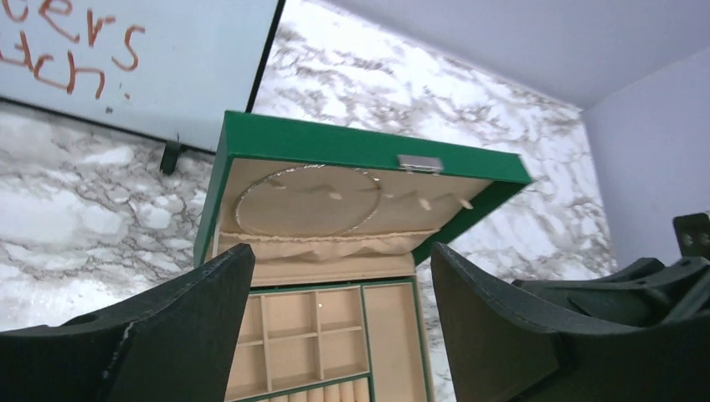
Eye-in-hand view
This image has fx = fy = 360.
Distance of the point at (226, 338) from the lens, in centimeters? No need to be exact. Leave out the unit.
12
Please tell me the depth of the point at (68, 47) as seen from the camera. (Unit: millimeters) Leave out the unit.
284
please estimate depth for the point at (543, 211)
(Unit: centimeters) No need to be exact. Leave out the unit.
65
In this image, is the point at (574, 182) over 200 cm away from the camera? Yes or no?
No.
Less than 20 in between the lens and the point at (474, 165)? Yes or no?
Yes.
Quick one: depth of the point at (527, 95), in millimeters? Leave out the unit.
732
